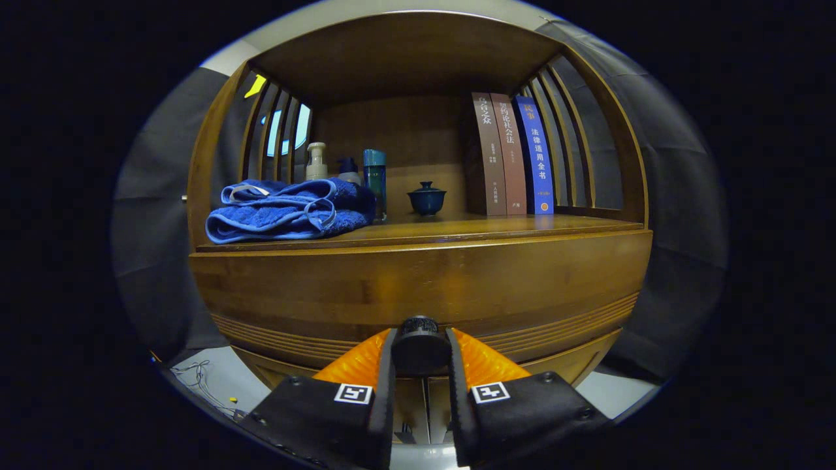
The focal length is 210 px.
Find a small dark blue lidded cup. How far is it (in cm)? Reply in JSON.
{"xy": [426, 198], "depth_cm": 37.4}
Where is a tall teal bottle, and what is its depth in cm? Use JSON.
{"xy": [375, 183], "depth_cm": 34.7}
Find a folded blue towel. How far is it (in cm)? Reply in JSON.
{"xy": [287, 209], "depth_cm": 16.4}
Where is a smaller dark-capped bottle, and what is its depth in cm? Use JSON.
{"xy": [349, 170], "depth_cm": 37.0}
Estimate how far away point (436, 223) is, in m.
0.238
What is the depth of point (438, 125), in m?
0.450
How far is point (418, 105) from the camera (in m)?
0.436
